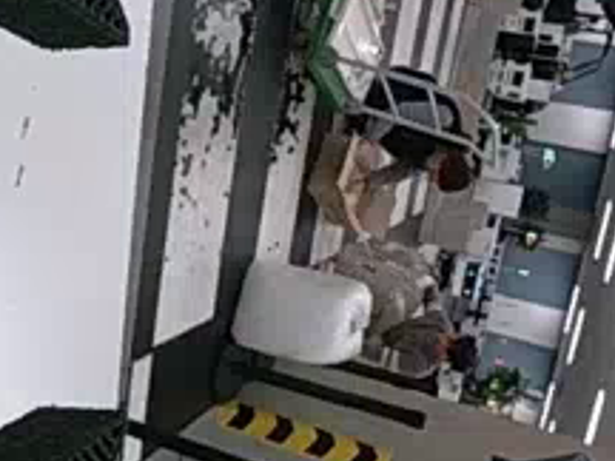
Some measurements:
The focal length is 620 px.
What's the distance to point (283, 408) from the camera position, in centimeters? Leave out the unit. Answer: 276.3
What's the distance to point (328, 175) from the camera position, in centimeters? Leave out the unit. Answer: 319.1
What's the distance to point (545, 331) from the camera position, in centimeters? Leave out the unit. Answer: 1326.2
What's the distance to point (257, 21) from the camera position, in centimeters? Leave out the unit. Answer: 232.4
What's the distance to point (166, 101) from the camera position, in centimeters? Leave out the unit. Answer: 191.5
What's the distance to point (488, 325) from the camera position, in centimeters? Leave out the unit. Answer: 1369.6
